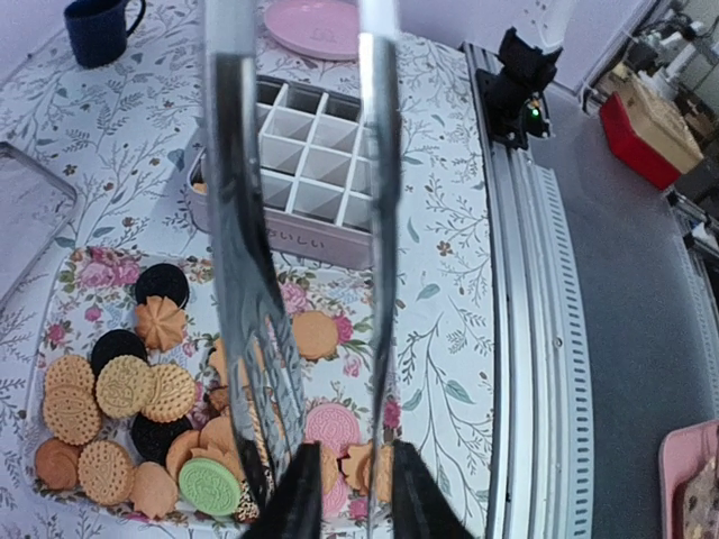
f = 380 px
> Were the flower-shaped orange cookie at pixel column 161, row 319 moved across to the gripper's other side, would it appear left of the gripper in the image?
no
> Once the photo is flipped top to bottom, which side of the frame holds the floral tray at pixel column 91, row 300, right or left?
left
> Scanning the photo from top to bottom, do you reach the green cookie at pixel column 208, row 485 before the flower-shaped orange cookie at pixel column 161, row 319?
no
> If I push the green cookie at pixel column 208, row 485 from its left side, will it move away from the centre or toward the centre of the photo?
toward the centre
